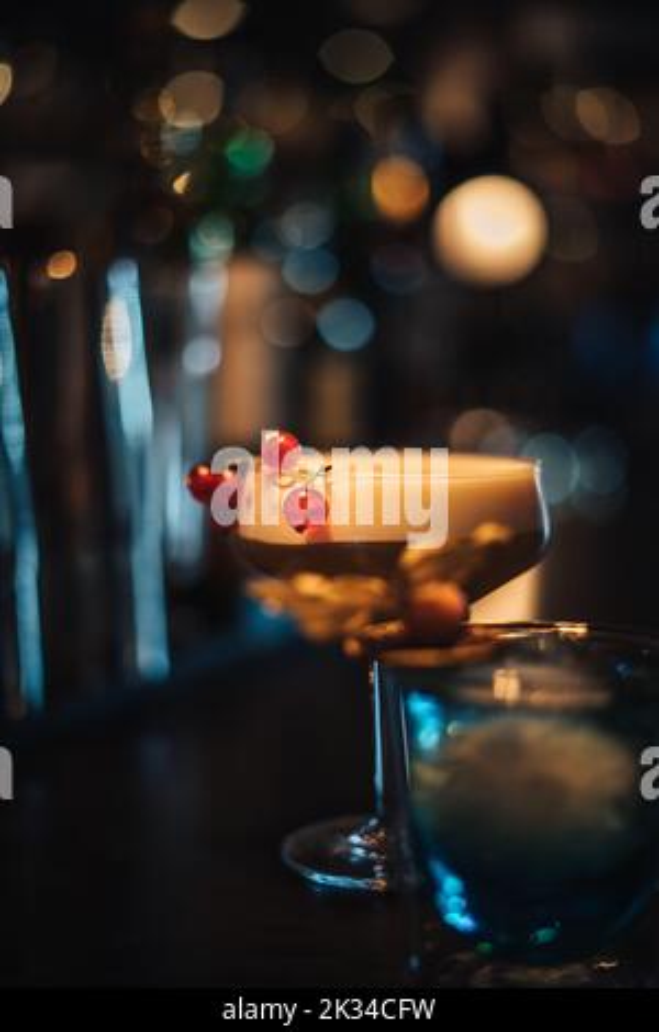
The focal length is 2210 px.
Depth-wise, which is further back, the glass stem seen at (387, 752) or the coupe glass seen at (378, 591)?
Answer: coupe glass
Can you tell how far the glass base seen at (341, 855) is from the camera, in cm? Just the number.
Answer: 71.2
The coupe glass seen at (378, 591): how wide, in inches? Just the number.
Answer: 3.3
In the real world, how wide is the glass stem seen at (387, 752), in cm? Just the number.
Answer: 0.9
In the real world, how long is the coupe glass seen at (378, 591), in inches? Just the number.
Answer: 6.0
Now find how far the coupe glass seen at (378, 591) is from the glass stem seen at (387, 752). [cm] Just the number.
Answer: 13.2
